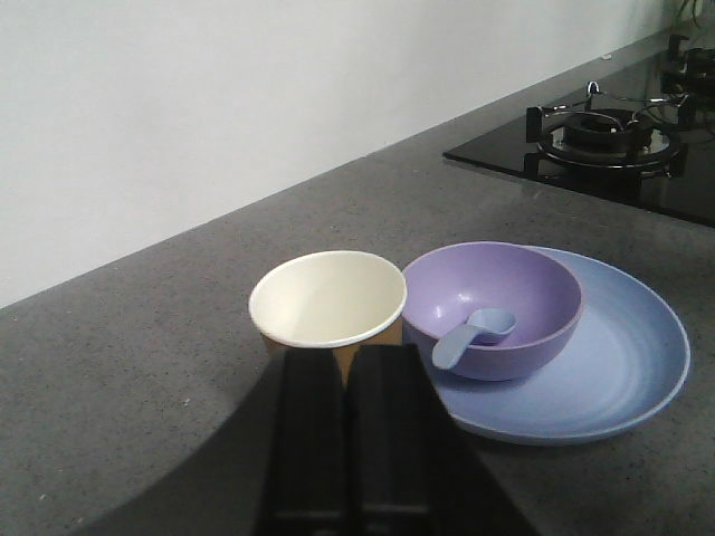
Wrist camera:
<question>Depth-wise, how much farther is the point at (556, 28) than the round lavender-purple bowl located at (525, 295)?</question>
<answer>61.2 cm</answer>
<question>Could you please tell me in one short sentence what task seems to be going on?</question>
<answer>The gripper seems to be handling or arranging dishes on a kitchen counter.</answer>
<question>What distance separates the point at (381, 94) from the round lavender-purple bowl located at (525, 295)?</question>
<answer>47.4 cm</answer>
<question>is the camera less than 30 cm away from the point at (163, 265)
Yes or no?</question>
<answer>no</answer>
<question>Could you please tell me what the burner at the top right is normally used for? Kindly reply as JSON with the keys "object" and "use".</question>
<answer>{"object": "burner", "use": "heating pots and pans to cook food"}</answer>
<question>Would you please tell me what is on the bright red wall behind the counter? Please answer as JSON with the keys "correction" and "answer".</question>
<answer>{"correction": "The wall behind the counter is white, not bright red.", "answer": "The visible part of the white wall looks plain, with nothing hanging on it."}</answer>
